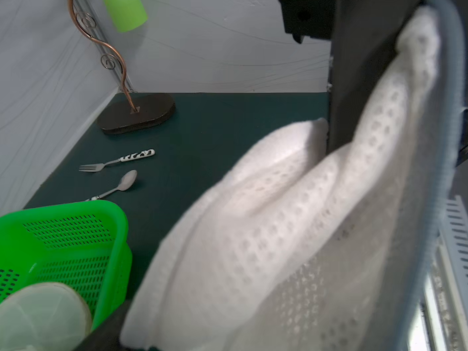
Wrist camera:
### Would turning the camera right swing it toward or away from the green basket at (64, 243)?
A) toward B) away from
B

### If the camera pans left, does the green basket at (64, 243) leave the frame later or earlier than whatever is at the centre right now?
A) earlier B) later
B

